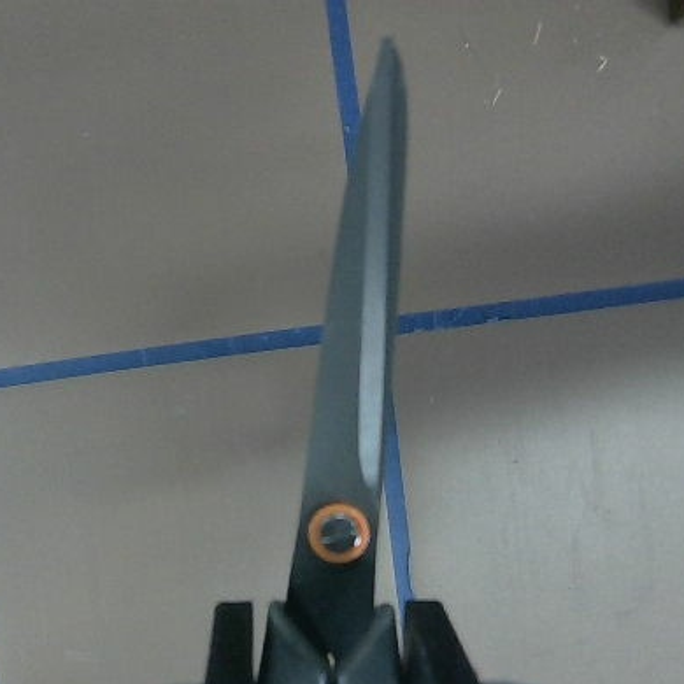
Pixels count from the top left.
How far should the jaws open to grab the dark blade at (332, 595), in millimeters? Digits only. 11
The dark blade at (332, 595): how long, in millimeters? Digits only. 97
